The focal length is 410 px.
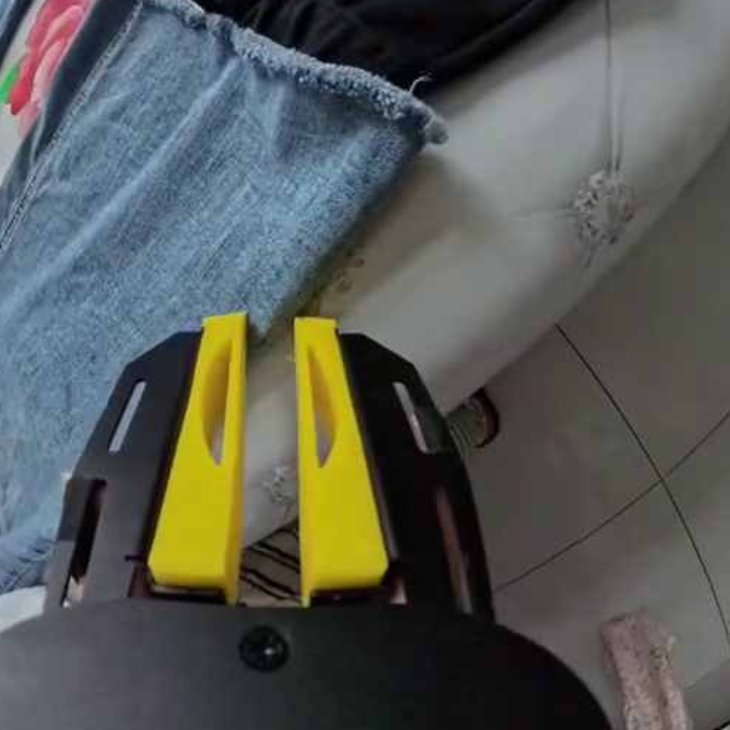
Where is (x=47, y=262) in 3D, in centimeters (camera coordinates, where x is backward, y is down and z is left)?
(-25.5, -8.1, 24.9)

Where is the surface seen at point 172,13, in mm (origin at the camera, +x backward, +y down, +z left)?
(-196, -241, 115)

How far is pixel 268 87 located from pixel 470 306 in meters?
0.150

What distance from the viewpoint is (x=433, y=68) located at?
6.77 inches

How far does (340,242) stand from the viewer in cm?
18.8

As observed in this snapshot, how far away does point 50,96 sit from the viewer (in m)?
0.217

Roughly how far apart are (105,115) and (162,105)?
0.057m

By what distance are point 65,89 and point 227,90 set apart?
0.548 feet

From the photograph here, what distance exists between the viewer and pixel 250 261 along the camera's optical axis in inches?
7.96

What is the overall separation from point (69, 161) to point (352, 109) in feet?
0.764

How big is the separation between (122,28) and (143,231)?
0.568ft

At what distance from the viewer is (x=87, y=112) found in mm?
223

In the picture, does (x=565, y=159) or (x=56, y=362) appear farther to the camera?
(x=56, y=362)

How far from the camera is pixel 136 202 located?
0.221 m

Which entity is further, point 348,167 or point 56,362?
point 56,362

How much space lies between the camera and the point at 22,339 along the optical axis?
10.38 inches

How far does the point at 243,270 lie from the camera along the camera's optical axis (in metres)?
0.204

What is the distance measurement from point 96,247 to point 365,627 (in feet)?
0.932

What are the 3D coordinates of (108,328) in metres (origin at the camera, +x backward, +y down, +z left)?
(-0.236, -0.022, 0.169)

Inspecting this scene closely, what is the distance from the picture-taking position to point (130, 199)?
222 millimetres
